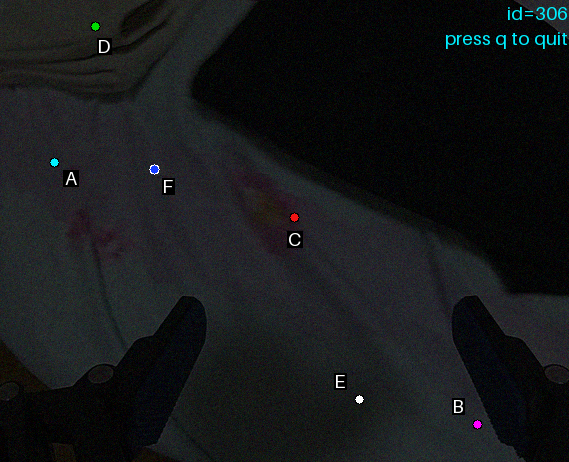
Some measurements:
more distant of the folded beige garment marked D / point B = folded beige garment marked D
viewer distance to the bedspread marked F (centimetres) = 30.3
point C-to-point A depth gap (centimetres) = 6.3
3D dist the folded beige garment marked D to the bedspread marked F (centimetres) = 17.9
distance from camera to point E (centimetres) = 22.8
